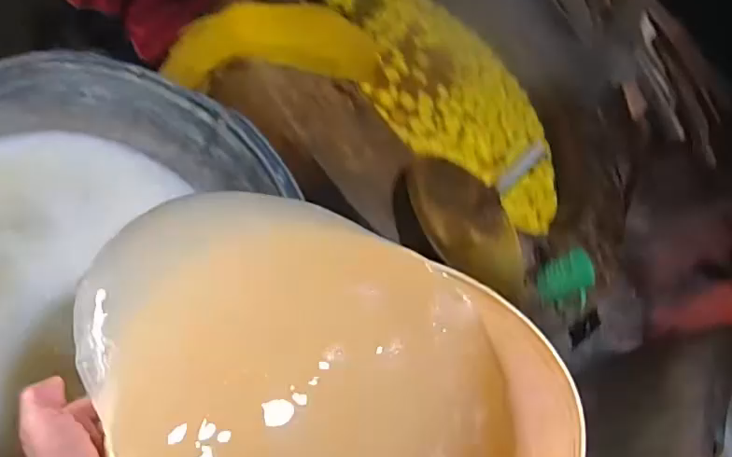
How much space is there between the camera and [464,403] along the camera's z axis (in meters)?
0.409

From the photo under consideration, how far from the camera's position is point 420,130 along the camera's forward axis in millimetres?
1397

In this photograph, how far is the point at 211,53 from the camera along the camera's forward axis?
3.255 feet

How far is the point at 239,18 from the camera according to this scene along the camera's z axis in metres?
0.964

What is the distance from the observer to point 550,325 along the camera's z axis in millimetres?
1172

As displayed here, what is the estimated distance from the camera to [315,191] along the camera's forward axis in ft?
3.379

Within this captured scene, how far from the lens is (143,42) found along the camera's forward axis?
1172mm

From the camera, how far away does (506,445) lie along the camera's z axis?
0.421m

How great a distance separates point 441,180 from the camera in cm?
105.9

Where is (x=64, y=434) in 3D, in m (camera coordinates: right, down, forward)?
(-0.177, 0.123, 0.294)
